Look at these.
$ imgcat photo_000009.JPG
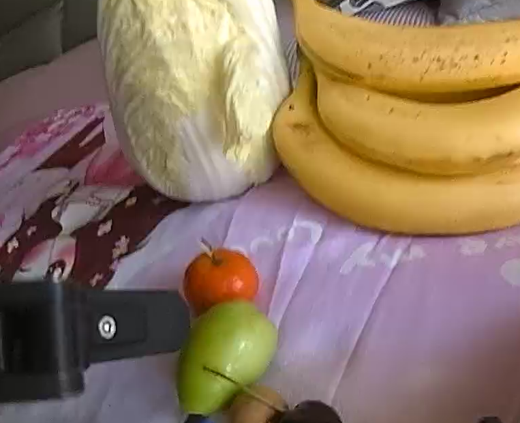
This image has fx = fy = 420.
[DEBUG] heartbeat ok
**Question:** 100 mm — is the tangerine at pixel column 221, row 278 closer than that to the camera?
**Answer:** No

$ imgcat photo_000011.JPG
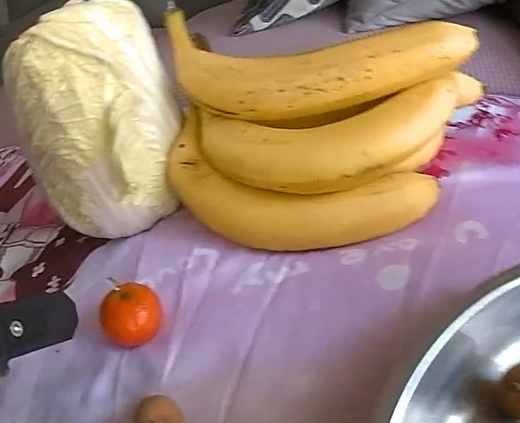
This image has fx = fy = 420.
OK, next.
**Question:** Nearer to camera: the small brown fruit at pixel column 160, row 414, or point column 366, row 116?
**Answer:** The small brown fruit at pixel column 160, row 414

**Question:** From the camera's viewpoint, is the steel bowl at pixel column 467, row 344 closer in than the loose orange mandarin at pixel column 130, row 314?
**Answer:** Yes

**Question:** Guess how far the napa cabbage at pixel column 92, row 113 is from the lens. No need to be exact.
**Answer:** Around 219 mm

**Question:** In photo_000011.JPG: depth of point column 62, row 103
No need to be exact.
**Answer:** Around 210 mm

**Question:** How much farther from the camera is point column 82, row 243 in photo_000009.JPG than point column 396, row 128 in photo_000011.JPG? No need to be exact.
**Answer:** 73 mm

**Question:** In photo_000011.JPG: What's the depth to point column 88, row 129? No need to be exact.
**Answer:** Around 223 mm

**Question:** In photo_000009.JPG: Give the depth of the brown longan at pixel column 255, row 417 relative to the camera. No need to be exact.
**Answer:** Around 147 mm

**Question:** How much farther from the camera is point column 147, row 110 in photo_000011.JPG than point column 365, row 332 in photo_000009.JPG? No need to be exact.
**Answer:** 60 mm

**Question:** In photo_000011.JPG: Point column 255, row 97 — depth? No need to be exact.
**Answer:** Around 230 mm

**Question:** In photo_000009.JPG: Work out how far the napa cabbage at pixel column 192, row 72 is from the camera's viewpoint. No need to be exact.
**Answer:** Around 204 mm

